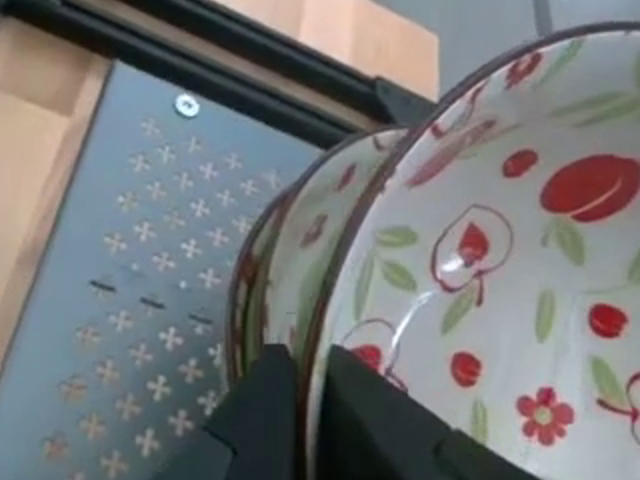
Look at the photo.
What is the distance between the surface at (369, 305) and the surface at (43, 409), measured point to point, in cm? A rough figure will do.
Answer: 9 centimeters.
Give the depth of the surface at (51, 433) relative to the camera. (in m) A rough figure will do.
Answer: 0.16 meters.
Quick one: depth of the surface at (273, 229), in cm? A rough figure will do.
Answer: 14 centimeters.
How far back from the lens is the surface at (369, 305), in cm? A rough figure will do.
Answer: 15 centimeters.
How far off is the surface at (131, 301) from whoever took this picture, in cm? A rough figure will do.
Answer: 19 centimeters.
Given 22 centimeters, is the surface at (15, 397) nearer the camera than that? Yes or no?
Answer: Yes.
